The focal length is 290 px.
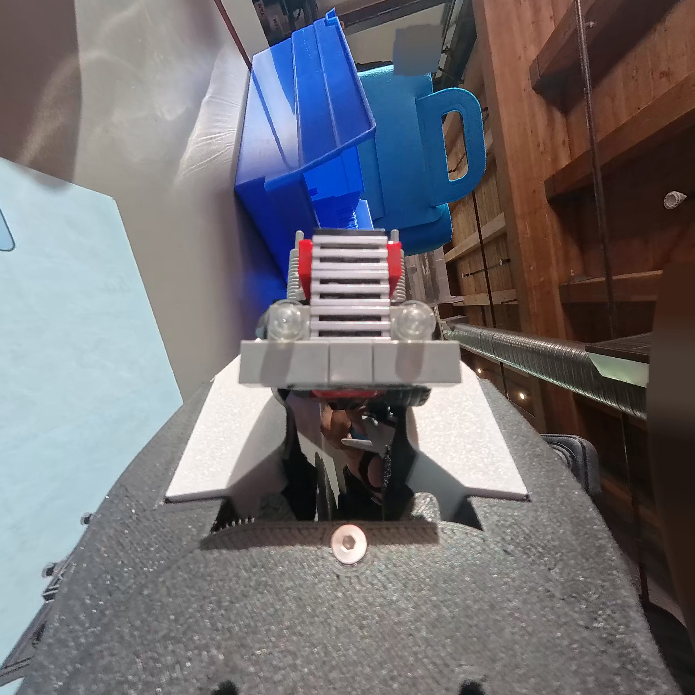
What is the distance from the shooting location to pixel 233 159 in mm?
216

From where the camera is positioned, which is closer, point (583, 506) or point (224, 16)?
point (583, 506)

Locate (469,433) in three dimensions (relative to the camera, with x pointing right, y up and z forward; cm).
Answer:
(3.1, -2.2, 7.5)

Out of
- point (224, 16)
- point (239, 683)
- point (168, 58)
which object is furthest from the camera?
point (224, 16)

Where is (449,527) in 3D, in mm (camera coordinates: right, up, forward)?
(18, -33, 53)

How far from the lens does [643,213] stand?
2637 millimetres

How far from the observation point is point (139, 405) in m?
0.090

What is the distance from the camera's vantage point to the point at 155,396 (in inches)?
3.84

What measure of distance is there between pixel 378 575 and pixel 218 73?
1.041 feet

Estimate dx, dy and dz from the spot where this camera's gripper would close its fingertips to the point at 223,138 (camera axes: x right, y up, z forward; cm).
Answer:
(-8.7, 13.0, 5.1)

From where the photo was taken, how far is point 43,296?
70 mm

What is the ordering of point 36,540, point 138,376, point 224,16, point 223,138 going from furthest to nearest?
point 224,16 > point 223,138 > point 138,376 > point 36,540

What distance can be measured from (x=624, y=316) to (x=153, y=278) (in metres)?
4.114

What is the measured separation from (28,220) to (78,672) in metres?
0.090

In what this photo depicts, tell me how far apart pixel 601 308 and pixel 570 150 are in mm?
1868

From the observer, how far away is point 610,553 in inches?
2.08

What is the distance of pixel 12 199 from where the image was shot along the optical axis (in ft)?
0.222

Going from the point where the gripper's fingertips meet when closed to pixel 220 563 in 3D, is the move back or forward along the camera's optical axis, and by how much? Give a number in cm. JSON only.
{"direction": "back", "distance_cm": 10.4}

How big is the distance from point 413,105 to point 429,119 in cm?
3.8

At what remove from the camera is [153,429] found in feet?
0.307

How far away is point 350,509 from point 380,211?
1.630 feet

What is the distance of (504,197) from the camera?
12.103ft

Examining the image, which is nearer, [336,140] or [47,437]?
[47,437]

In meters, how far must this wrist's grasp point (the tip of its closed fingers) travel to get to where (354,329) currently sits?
0.090

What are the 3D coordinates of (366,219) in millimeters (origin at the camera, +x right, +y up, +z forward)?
(30, 198, 450)

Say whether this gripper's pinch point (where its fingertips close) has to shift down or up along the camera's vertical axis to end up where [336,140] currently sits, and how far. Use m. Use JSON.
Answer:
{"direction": "up", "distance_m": 0.116}

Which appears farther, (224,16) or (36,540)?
(224,16)
